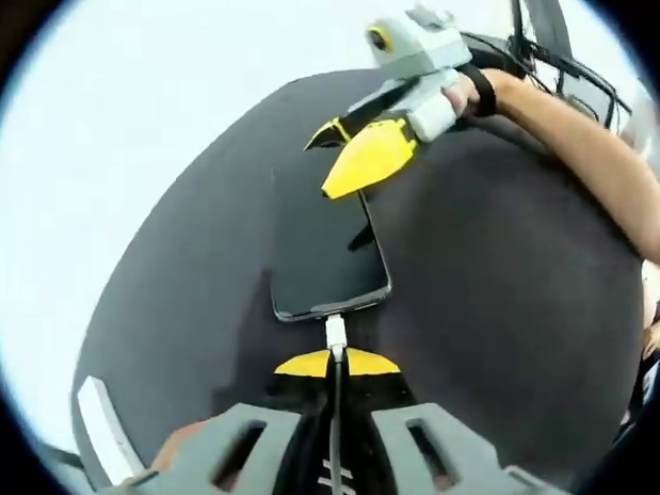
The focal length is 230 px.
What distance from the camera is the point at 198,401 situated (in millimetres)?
117

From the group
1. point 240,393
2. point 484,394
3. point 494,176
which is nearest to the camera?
point 484,394

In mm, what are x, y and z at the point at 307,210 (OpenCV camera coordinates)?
(-17, -28, 170)

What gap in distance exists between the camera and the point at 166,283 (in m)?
0.19

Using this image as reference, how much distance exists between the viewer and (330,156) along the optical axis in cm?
19.9

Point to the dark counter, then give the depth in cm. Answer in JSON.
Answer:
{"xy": [500, 313], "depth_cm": 10.0}

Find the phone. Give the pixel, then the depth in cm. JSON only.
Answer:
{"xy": [327, 259], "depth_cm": 14.3}

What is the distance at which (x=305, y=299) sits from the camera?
0.443 ft

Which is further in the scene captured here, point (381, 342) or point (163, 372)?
point (163, 372)

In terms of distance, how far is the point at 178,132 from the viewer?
1.029 ft

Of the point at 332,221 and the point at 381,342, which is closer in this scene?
the point at 381,342

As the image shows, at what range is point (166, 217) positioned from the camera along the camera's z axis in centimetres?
27.2

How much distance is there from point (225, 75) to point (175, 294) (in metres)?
0.44

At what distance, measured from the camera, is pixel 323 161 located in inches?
7.78

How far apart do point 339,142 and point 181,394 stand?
267 millimetres

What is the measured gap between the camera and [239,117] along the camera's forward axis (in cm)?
41.1

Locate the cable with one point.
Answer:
(337,419)

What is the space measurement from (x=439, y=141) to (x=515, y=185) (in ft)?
0.29

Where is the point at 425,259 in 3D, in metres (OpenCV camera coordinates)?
(0.060, 0.008, 0.133)

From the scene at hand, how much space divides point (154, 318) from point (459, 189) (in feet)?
1.01
